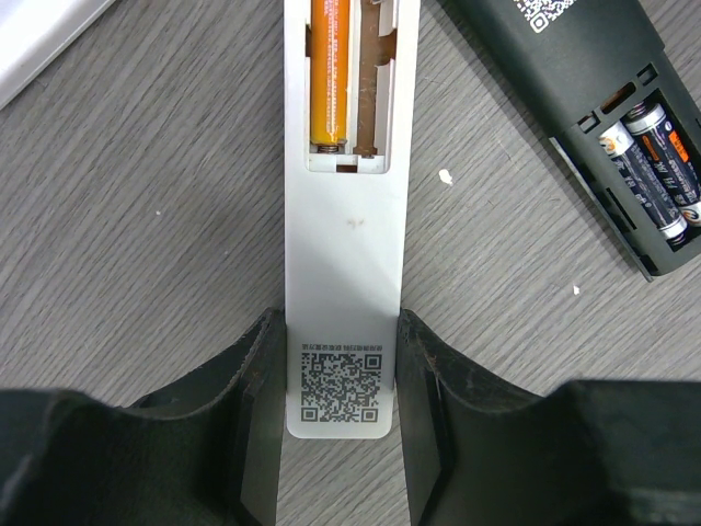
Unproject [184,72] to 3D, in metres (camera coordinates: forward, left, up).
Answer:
(0.133, 0.052, 0.060)

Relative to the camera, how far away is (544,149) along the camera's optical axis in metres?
0.139

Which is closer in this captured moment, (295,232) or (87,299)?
(295,232)

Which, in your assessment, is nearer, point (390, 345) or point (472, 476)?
point (472, 476)

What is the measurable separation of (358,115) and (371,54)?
16 millimetres

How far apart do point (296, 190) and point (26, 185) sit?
94 millimetres

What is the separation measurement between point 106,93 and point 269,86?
0.052 meters

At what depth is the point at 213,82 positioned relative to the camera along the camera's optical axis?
133mm

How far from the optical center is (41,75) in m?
0.132

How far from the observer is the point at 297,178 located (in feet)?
0.393

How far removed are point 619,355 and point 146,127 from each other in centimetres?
18.3

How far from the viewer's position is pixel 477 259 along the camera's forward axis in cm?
14.8

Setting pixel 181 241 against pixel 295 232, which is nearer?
pixel 295 232

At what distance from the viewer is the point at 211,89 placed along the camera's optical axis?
0.439 feet

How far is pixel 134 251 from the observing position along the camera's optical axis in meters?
0.146

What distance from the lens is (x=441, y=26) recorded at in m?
0.130

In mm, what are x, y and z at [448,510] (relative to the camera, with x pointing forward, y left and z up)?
(74, -17, -42)

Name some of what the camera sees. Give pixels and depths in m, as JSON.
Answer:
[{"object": "black remote", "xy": [570, 66], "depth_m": 0.120}, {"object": "white remote", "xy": [348, 252], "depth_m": 0.125}]
